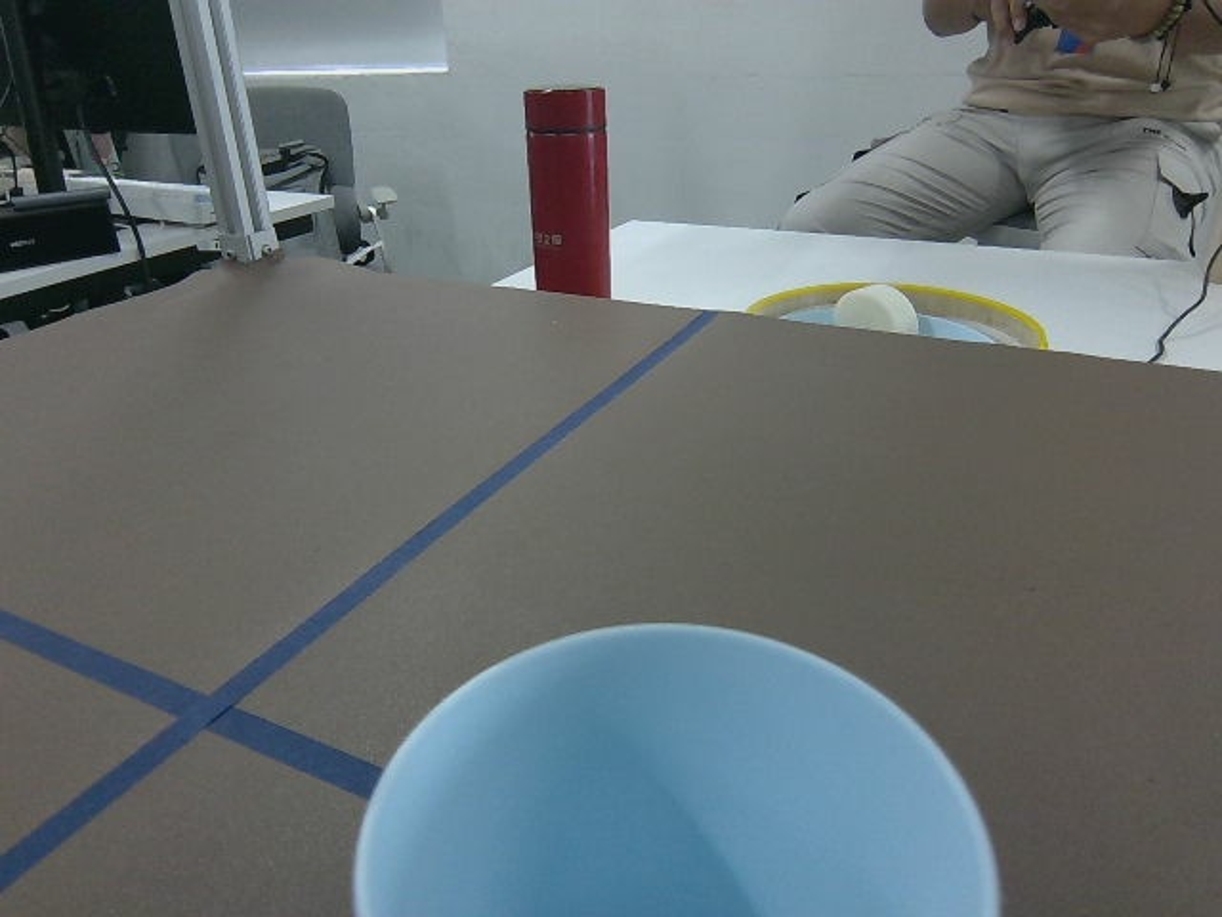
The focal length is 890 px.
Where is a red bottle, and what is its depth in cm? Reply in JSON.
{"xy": [568, 191], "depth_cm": 69.3}
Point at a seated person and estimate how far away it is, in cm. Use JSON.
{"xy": [1070, 115], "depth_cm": 127.5}
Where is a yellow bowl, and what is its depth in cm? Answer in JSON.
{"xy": [982, 314], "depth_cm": 69.5}
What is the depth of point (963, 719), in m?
0.244
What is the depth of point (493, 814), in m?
0.141
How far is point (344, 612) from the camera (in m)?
0.299
